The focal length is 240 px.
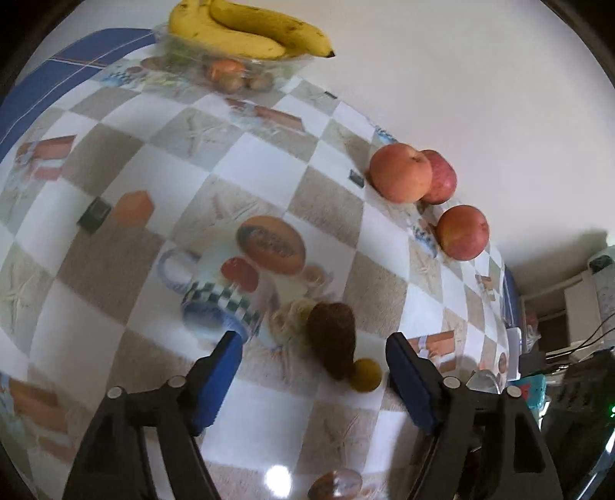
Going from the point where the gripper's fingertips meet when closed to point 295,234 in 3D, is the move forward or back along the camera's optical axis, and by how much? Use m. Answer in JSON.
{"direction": "forward", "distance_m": 0.045}

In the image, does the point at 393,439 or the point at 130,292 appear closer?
the point at 130,292

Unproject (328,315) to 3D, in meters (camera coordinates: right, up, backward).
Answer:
(0.010, -0.027, -0.142)

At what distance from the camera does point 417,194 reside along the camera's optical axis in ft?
0.748

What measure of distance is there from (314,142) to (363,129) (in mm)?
114

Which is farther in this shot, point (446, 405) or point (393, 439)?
point (393, 439)

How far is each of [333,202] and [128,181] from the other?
0.558ft

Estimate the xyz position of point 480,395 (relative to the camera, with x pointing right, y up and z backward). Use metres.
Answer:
(0.063, -0.047, -0.062)

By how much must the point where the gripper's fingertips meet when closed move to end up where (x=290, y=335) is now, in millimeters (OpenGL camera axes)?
(-14, -9, -23)

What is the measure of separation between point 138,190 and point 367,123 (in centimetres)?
31.6

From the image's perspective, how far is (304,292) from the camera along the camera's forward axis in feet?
0.550

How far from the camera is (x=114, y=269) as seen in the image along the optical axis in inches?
4.24

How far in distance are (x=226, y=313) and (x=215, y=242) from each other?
0.047m

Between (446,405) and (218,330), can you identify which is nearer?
(446,405)

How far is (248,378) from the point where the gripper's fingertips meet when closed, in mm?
50

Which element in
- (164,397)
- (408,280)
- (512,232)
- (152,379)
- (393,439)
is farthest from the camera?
(512,232)

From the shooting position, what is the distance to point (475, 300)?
11.48 inches

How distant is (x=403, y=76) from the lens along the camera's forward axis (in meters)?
0.230

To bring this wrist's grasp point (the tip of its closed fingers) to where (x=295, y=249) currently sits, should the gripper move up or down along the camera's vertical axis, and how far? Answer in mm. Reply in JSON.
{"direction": "up", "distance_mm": 50}

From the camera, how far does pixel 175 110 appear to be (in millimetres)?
152

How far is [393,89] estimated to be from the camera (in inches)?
9.96

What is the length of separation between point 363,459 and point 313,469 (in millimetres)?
48

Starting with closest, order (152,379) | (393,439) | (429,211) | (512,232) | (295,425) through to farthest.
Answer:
1. (152,379)
2. (295,425)
3. (393,439)
4. (429,211)
5. (512,232)

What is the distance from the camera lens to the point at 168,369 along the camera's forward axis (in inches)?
4.34

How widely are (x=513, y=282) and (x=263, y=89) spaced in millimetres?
731

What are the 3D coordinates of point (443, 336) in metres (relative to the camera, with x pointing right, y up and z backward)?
(0.148, -0.073, -0.228)

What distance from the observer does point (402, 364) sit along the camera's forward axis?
96mm
